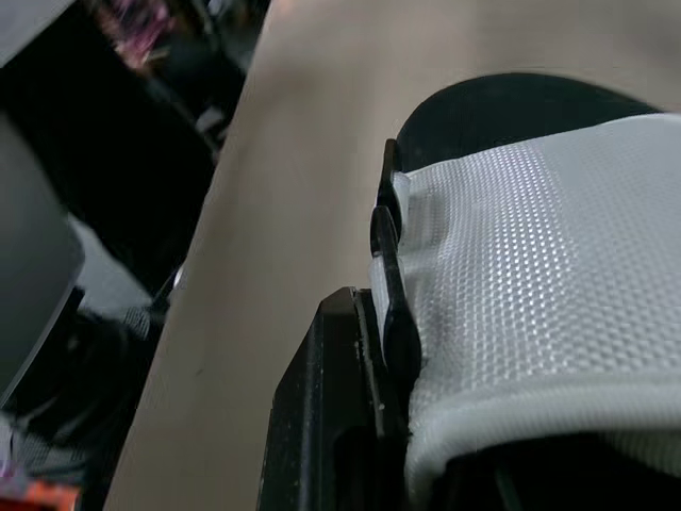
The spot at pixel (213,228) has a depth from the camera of 0.26m.
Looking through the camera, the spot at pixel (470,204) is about 0.09m away.
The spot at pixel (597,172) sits 0.08m from the camera.
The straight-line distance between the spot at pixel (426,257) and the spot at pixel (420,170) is 0.04m.
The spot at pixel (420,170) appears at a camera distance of 0.11m.
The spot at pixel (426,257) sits 0.08m from the camera.
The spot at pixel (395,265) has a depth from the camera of 0.07m.
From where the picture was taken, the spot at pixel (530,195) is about 0.08m away.
